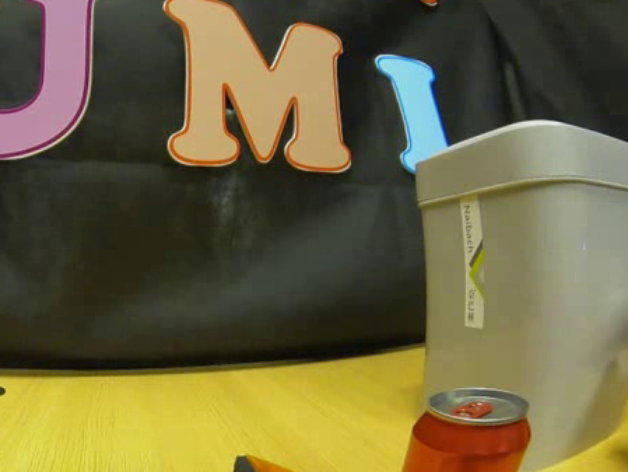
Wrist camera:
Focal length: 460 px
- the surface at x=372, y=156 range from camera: 748 millimeters.
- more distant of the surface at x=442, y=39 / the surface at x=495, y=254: The surface at x=442, y=39.
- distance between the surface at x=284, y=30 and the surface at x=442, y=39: 434 millimeters.
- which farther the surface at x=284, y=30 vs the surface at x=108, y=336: The surface at x=284, y=30.
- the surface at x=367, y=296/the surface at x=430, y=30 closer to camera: The surface at x=367, y=296.
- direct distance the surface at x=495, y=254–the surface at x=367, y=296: 407 millimeters.
